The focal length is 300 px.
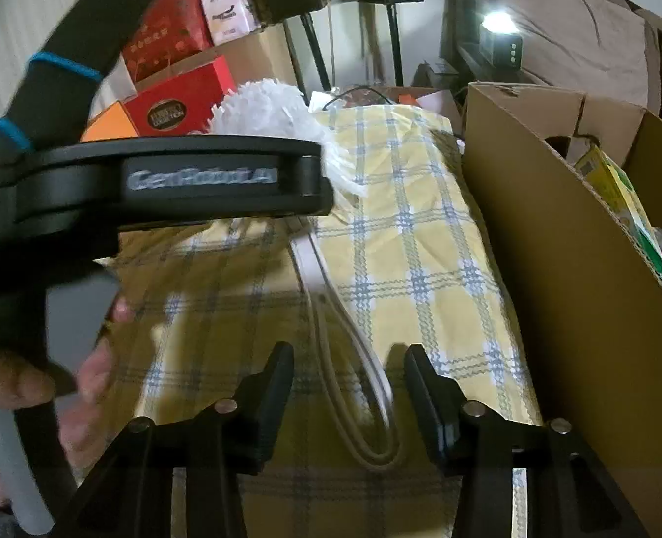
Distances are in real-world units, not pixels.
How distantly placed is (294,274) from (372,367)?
0.071 meters

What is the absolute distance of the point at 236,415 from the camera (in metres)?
0.070

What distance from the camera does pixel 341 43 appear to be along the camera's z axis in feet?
2.719

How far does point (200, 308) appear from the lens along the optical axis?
0.167 metres

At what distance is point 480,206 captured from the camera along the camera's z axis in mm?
206

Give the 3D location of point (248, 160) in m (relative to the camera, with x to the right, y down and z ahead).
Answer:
(-0.024, -0.030, 0.080)

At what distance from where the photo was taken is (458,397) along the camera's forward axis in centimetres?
7.7

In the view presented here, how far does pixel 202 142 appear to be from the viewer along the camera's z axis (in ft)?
0.220

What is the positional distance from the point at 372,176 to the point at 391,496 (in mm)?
198

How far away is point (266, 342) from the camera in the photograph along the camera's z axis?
14.6 centimetres

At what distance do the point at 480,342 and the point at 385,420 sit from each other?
0.055 metres

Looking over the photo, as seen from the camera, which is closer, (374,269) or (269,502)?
(269,502)

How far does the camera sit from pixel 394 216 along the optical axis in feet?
0.597

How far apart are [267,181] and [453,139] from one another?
0.787 feet

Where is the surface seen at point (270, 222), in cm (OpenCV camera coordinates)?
(-4.1, -3.1, 20.2)

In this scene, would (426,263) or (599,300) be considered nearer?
(599,300)

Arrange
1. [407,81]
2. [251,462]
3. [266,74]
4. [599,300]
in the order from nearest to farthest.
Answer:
[251,462] → [599,300] → [266,74] → [407,81]

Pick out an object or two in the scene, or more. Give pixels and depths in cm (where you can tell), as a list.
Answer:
- yellow-green carton (616,191)
- pale looped plastic handle (350,363): 13.0 cm
